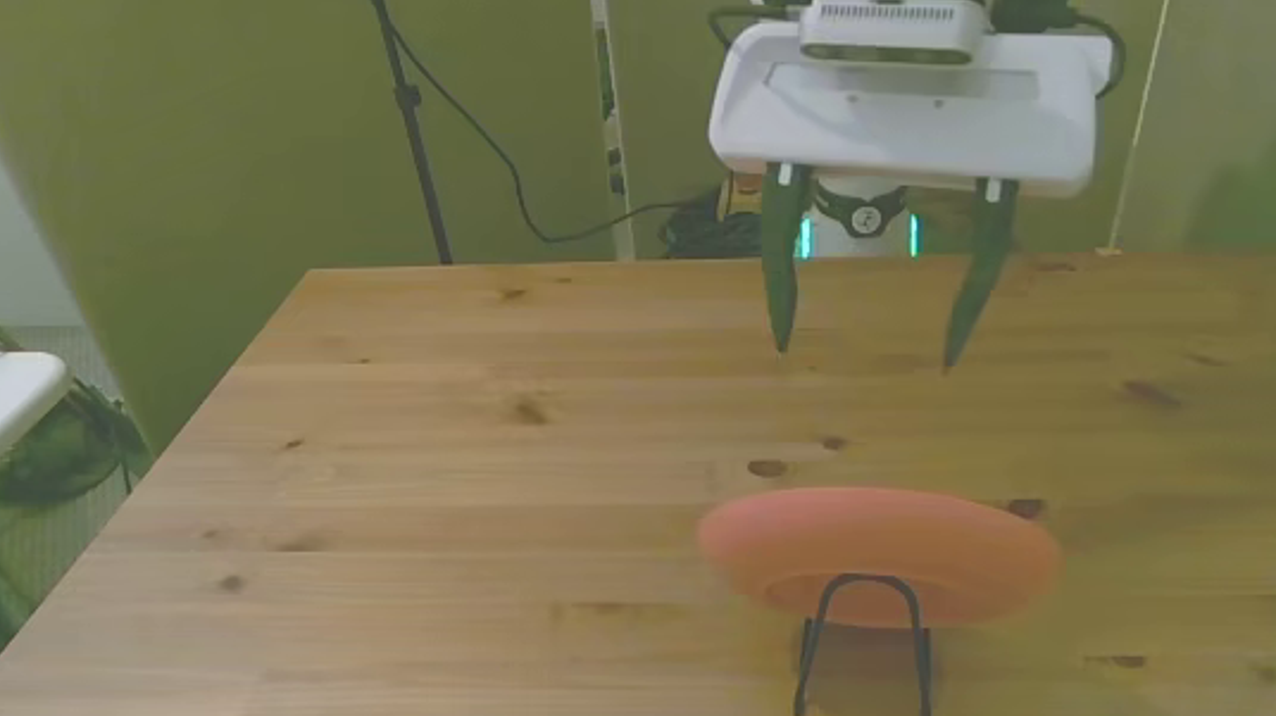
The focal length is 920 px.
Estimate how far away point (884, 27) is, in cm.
46.8
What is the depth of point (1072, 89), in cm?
44.8
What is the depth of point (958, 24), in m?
0.47
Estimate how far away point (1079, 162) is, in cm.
44.2
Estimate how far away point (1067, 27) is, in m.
0.47
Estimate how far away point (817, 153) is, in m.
0.48
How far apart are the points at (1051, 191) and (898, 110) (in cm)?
8.8
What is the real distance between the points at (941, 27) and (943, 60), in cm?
1.6
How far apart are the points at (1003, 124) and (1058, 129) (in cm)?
2.6
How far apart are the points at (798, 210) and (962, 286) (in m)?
0.10
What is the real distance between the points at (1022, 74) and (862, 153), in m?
0.09
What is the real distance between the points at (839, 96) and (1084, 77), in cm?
12.0
